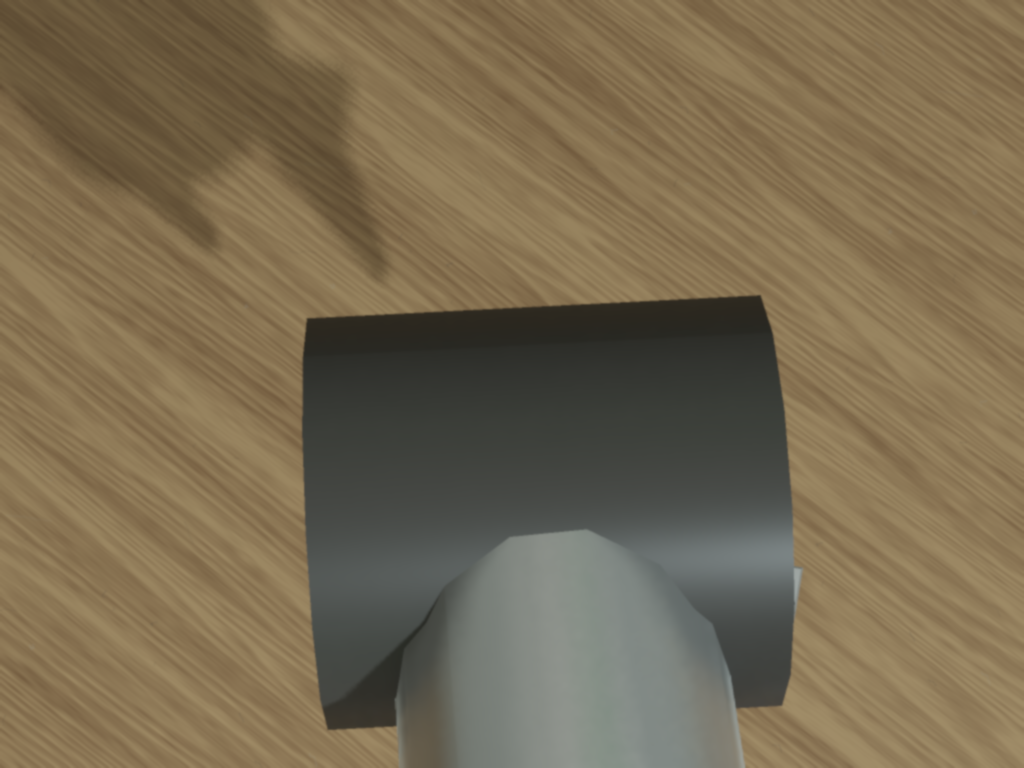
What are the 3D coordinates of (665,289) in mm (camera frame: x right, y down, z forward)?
(59, -36, 935)

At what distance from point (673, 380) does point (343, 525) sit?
0.054m

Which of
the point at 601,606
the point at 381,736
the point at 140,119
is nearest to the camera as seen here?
the point at 601,606

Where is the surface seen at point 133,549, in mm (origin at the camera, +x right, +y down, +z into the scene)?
(-141, 62, 911)

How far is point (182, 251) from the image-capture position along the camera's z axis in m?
0.938

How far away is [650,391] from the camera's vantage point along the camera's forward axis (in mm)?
366

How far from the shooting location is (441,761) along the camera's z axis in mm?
347

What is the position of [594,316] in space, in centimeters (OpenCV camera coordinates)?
(1.3, -1.1, 38.1)

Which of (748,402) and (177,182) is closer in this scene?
(748,402)

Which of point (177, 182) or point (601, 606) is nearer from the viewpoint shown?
point (601, 606)

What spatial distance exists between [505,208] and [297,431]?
4.66 inches

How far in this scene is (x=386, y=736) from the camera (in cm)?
89.4

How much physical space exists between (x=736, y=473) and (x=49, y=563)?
588 millimetres

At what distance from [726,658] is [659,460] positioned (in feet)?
0.109

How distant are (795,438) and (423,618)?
1.877 feet

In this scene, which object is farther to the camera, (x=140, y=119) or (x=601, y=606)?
(x=140, y=119)

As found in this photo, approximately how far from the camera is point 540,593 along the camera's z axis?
1.160 feet

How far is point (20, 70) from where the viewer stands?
3.137 feet

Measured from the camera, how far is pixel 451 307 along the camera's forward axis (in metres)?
0.933

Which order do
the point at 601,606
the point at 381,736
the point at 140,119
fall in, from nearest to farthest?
the point at 601,606
the point at 381,736
the point at 140,119

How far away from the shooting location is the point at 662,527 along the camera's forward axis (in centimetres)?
36.0

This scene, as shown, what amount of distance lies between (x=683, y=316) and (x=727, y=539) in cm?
3.9

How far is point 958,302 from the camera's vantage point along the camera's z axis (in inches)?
36.77
